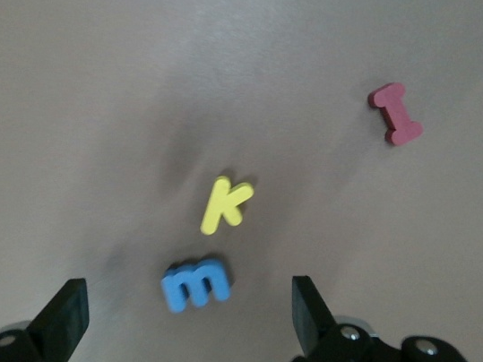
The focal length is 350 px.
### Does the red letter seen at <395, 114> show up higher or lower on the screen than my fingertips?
higher

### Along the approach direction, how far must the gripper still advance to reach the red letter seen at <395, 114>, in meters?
roughly 0.032 m

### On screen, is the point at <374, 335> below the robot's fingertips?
yes

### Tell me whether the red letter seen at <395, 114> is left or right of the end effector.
right

